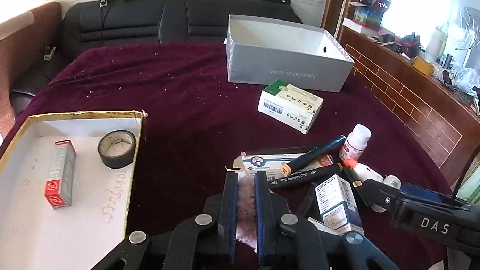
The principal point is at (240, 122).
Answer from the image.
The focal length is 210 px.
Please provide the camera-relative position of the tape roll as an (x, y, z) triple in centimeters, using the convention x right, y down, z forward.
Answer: [-17.8, 3.4, 26.1]
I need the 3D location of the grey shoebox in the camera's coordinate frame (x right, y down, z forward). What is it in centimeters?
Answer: [9.0, -13.8, 41.3]
